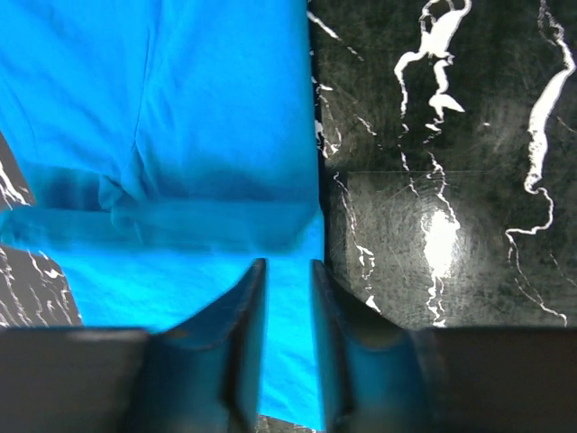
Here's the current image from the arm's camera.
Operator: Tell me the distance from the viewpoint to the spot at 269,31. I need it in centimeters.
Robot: Around 15.1 centimeters.
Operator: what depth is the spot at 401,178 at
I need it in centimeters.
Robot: Around 16.7 centimeters.
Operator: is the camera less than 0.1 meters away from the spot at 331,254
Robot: No.
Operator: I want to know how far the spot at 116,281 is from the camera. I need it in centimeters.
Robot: Around 24.6 centimeters.
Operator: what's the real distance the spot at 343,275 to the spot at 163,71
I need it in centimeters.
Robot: Around 14.3 centimeters.
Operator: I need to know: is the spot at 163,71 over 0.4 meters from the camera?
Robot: No.
